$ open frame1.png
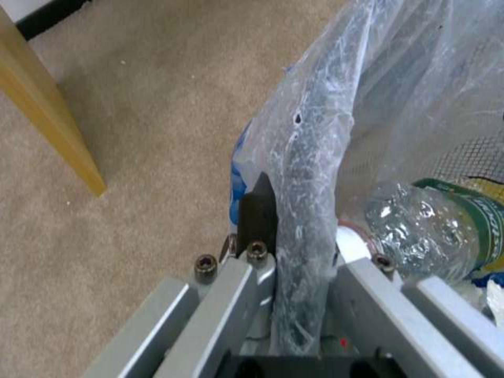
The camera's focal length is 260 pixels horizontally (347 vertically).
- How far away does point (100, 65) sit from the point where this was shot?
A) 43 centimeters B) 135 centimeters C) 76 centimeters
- C
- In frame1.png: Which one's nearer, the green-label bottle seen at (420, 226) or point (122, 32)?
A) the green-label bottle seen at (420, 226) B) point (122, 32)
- A
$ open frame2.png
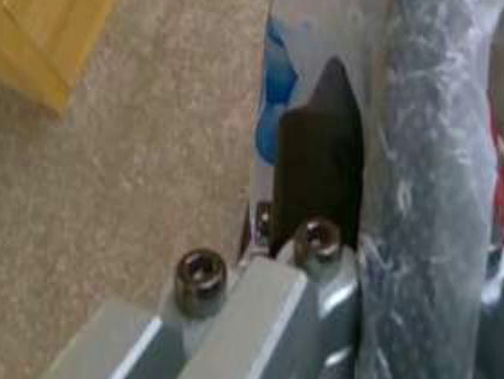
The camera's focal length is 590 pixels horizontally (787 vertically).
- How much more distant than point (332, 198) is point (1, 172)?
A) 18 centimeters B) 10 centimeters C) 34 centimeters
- C
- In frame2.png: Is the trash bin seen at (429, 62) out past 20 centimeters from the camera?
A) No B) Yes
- A
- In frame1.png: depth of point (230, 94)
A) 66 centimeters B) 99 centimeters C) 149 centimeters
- A
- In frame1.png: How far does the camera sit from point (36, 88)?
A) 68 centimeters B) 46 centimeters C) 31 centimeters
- B
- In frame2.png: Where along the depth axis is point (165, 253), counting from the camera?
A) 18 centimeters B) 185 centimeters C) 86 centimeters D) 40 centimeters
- D
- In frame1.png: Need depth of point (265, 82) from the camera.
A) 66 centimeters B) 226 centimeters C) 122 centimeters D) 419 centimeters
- A
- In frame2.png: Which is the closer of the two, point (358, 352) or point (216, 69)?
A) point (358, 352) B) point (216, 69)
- A
